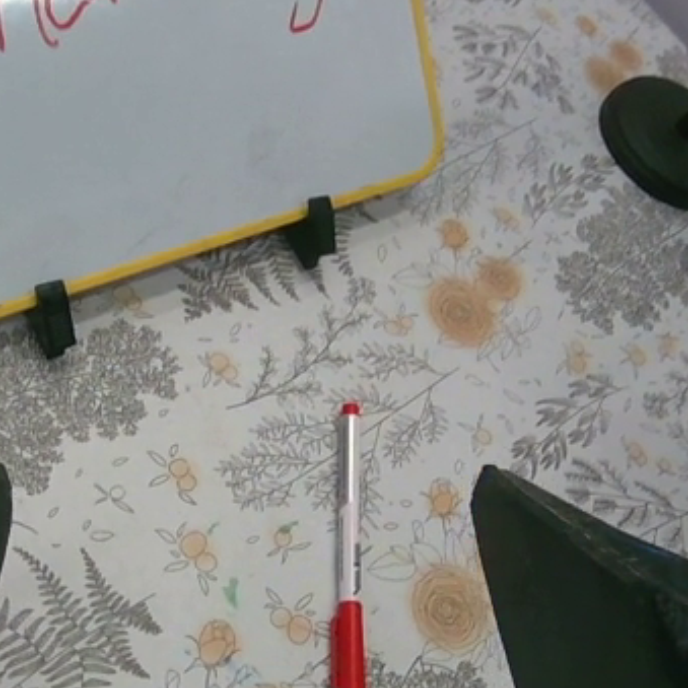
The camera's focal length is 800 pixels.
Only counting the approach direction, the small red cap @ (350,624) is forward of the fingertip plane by 65 mm.
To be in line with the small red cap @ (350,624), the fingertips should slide 46 mm to the right.
